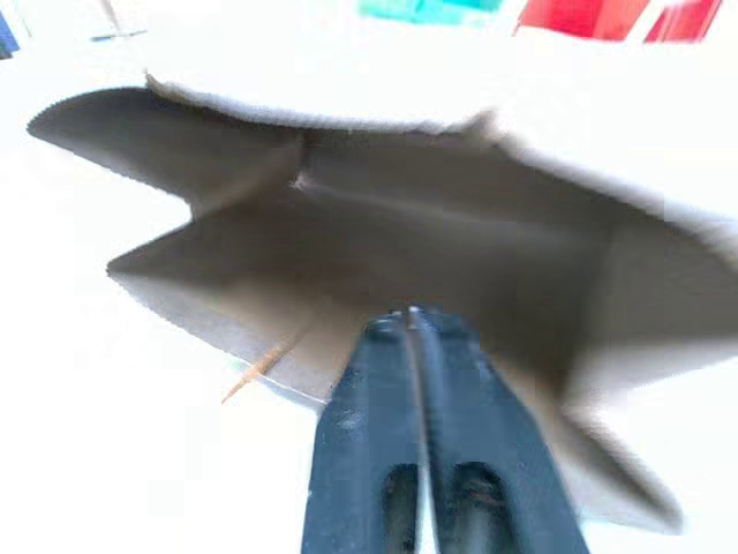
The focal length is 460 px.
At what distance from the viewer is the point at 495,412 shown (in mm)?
64

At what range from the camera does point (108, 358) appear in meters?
0.203

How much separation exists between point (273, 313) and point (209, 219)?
44 mm

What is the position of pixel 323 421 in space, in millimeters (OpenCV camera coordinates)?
(-6, 20, 64)

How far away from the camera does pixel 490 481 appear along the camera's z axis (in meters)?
0.056

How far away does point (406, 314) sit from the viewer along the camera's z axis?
9.1 centimetres

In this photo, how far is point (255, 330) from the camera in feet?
0.411

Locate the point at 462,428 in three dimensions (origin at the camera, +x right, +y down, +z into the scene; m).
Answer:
(0.013, 0.020, 0.061)

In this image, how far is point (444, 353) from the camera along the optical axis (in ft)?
0.239

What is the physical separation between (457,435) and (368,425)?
0.012m

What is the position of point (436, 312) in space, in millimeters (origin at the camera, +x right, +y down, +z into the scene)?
(14, 7, 90)

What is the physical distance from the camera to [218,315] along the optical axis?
12.7 centimetres

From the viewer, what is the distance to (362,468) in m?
0.054

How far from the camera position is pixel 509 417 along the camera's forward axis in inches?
2.51

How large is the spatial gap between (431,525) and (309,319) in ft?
0.267
